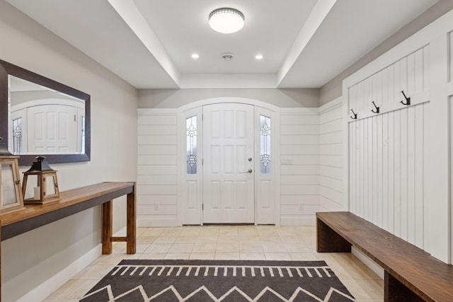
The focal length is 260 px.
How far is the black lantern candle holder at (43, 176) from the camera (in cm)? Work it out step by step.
Opposite edges: (40, 155), (40, 203)
Actual size ≈ 36.2 cm
Size in pixels = 203 - 155 = 48 px
Depth = focal length × actual size / size in pixels = 260 × 36.2 / 48 = 196.1 cm
